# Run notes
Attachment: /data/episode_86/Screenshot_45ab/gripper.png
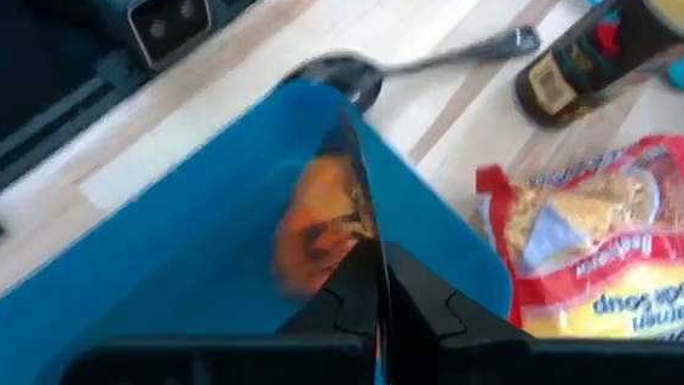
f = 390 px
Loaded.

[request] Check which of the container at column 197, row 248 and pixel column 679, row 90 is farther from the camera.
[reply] I think pixel column 679, row 90.
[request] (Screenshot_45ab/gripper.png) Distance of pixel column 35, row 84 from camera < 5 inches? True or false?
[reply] False
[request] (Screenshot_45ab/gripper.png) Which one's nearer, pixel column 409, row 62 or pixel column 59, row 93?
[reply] I'd say pixel column 59, row 93.
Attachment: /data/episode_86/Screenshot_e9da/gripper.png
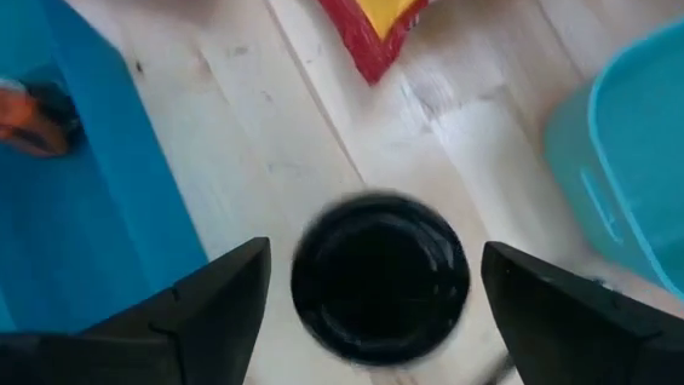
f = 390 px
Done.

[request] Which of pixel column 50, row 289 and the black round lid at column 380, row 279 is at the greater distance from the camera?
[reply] That's pixel column 50, row 289.
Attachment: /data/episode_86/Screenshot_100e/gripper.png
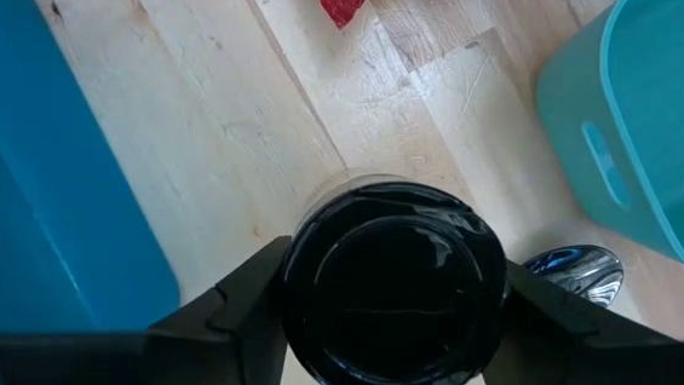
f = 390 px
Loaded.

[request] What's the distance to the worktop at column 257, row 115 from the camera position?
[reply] About 6.8 inches.
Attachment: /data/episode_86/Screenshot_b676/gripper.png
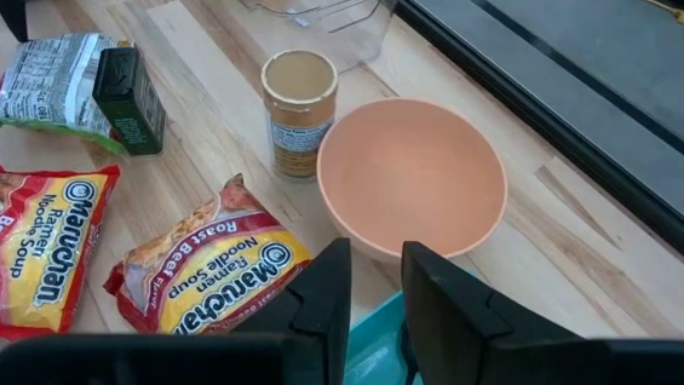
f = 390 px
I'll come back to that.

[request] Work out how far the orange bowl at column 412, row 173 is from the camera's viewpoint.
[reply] 14.6 inches or so.
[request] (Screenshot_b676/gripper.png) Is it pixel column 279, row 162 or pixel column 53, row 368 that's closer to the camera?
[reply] Pixel column 53, row 368, it seems.
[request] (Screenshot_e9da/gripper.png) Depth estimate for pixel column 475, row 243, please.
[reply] Around 7.8 inches.
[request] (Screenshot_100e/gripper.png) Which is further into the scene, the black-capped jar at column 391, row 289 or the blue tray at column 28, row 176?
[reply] The blue tray is more distant.
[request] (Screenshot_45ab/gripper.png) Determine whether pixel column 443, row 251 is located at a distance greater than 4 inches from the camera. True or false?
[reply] True
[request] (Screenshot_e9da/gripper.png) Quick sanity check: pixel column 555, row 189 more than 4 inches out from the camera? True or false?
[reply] True
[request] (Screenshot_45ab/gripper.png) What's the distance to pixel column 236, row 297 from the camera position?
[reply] Pixel column 236, row 297 sits about 7.7 inches away.
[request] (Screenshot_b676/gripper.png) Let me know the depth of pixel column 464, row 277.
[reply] The camera is 3.1 inches from pixel column 464, row 277.
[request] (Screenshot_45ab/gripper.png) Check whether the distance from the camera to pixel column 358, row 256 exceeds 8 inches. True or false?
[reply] False
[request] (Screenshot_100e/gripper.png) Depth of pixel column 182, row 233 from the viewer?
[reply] I'd say 6.9 inches.
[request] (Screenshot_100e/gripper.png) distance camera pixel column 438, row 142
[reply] That's 6.9 inches.
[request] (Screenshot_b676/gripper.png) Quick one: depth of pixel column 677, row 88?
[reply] 71.9 inches, roughly.
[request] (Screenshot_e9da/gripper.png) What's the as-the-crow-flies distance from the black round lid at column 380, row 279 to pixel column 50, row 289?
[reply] Just about 7.8 inches.
